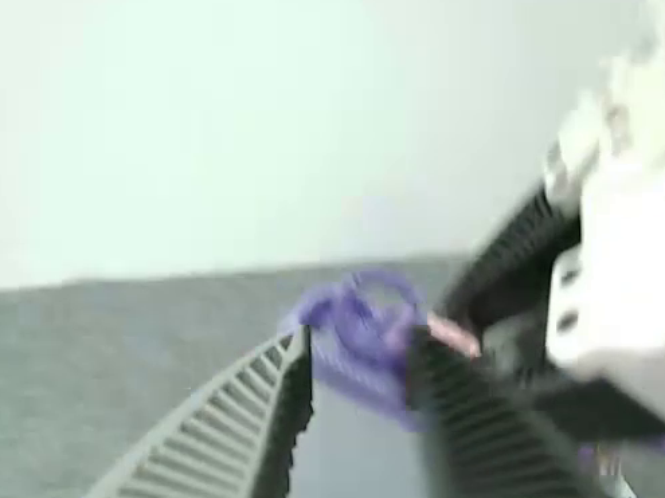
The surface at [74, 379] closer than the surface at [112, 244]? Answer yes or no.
Yes
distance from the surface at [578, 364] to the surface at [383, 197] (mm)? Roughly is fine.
449 mm
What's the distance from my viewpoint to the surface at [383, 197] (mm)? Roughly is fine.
571 mm
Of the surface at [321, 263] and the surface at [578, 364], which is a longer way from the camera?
The surface at [321, 263]
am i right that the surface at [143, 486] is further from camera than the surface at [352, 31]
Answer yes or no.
No
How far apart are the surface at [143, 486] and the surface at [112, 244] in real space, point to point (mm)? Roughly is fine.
475 mm
